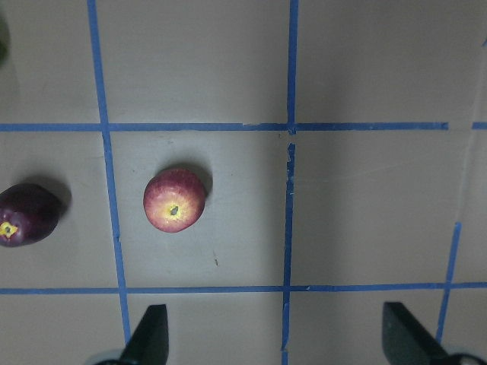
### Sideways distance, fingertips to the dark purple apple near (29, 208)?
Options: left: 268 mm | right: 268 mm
left: 268 mm

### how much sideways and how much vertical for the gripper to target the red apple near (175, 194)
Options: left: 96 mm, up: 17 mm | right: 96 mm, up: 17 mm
left: 96 mm, up: 17 mm

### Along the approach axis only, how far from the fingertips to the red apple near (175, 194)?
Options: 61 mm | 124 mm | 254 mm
254 mm

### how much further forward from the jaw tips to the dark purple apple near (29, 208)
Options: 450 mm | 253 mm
253 mm

